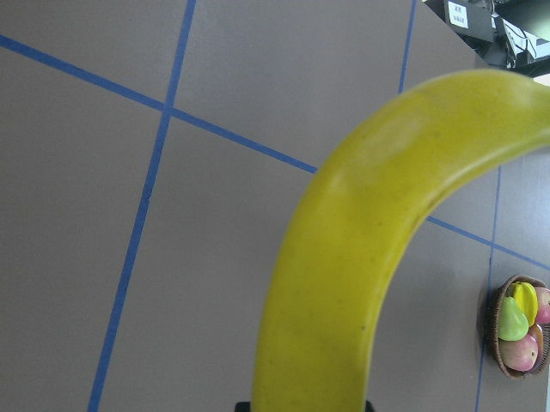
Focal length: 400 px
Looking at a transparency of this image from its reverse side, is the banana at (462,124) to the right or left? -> left
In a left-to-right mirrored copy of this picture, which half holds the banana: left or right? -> left
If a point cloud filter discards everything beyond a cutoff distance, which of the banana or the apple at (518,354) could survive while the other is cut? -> the banana
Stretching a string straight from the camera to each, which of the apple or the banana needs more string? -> the apple
